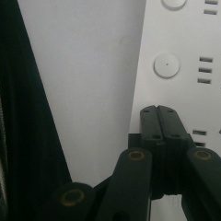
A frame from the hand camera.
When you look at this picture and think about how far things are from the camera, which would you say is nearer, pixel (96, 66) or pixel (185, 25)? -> Pixel (185, 25)
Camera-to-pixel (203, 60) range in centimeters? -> 11.0 centimeters
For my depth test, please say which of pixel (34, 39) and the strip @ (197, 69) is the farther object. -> Pixel (34, 39)
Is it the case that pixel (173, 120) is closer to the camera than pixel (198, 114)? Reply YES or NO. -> YES
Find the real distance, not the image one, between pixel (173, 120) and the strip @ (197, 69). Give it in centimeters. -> 4.6 centimeters
